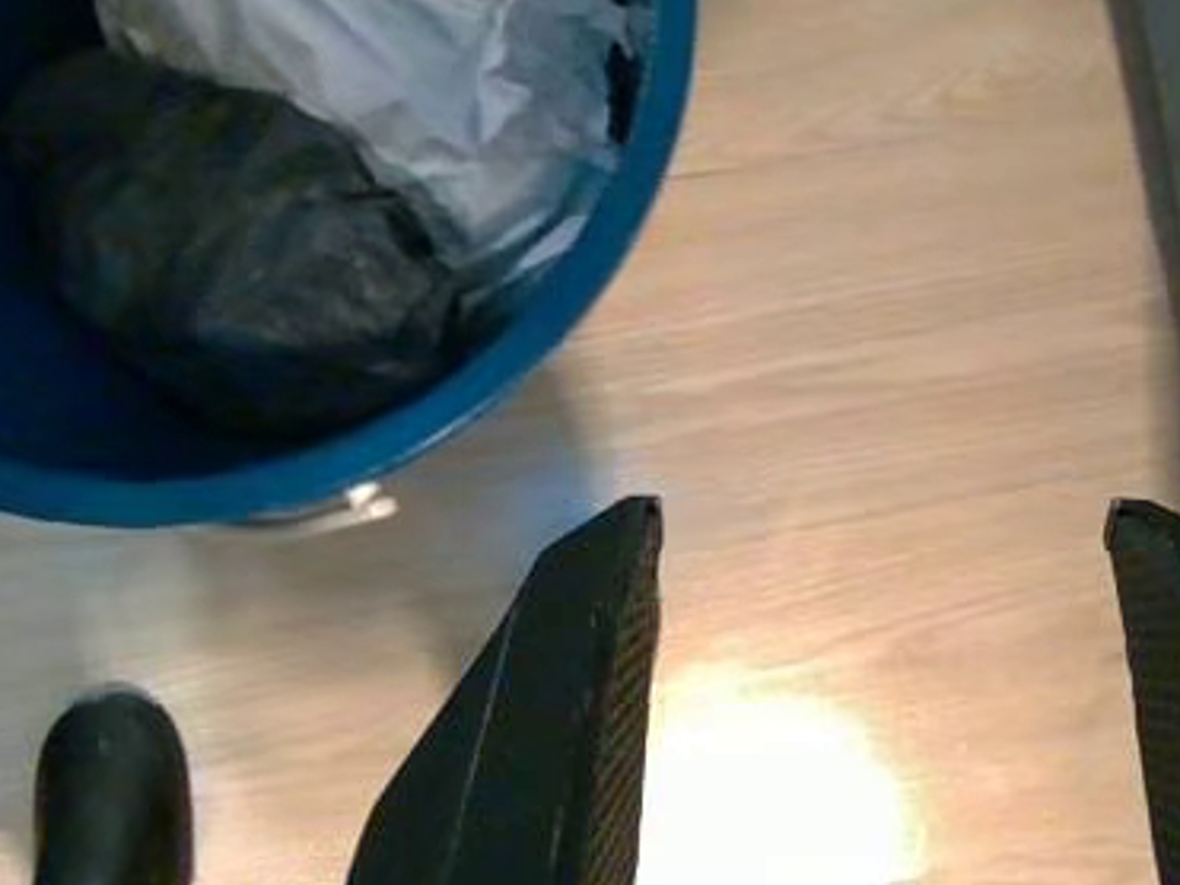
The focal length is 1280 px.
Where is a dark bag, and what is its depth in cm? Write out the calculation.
Pixel: (227, 243)
Edges: (121, 355), (332, 125)
Apparent span = √((332 − 121)² + (355 − 125)²) = 312 px
Real span ≈ 12.3 cm
Depth = focal length × real span ÷ apparent span = 1280 × 12.3 ÷ 312 = 50.5 cm
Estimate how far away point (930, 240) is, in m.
0.658
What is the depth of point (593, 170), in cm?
51.6
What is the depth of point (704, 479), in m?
0.636
